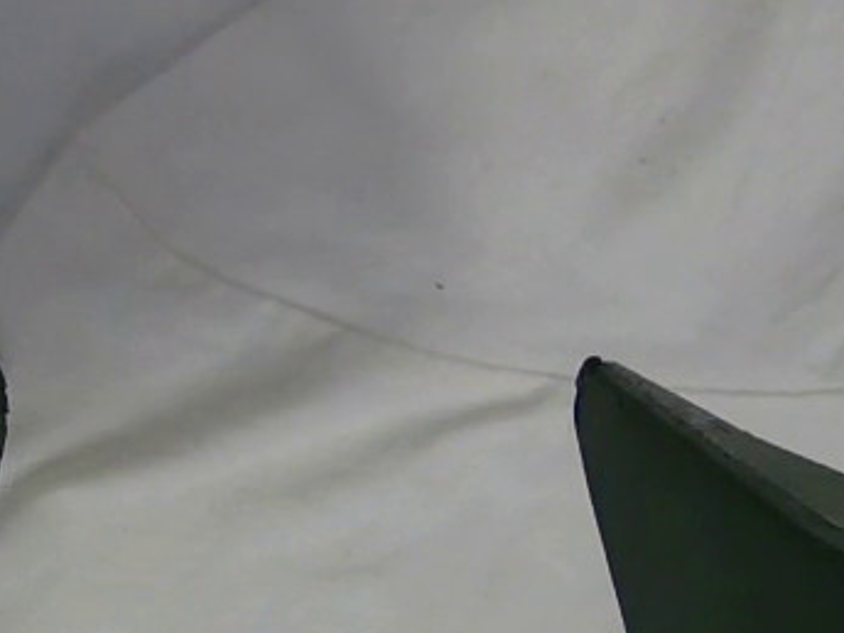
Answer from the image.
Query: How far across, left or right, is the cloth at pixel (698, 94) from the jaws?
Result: 7.8 centimeters to the right
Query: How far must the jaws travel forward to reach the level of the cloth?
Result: 6.1 centimeters
